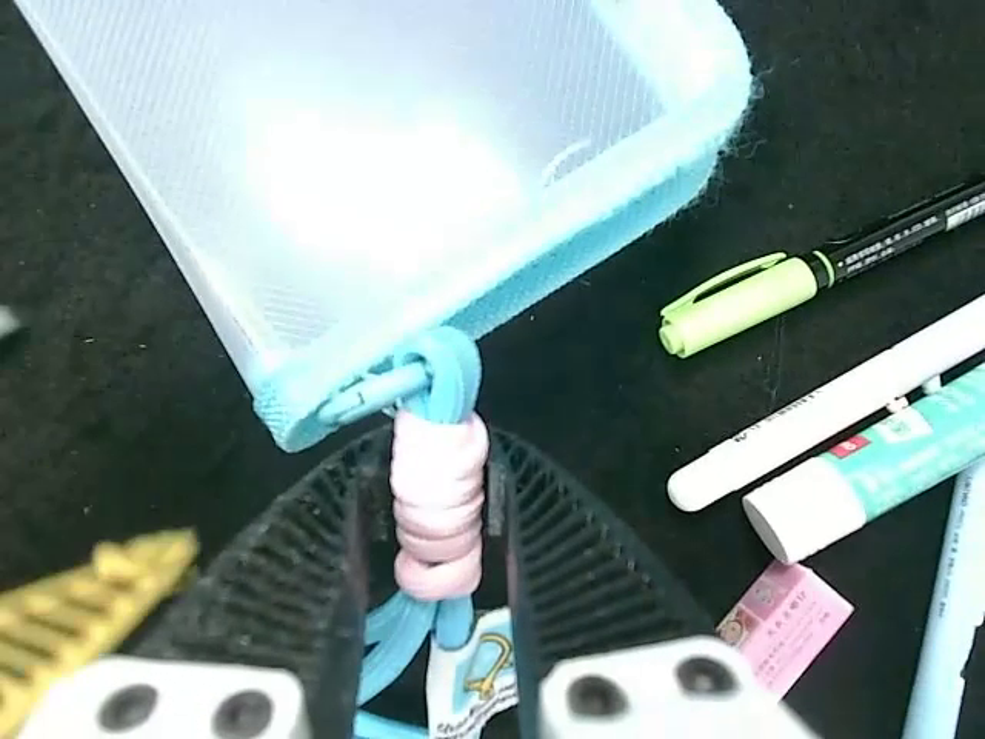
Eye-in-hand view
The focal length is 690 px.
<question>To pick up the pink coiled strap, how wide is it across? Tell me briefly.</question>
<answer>The pink coiled strap is approximately 1.5cm in width.</answer>
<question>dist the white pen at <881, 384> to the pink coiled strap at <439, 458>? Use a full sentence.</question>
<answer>The actual distance between the white pen at <881, 384> and the pink coiled strap at <439, 458> is close to 13.6cm.</answer>
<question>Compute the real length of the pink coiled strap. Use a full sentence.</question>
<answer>Based on the photo, the length of the pink coiled strap is estimated at 3.2cm.</answer>
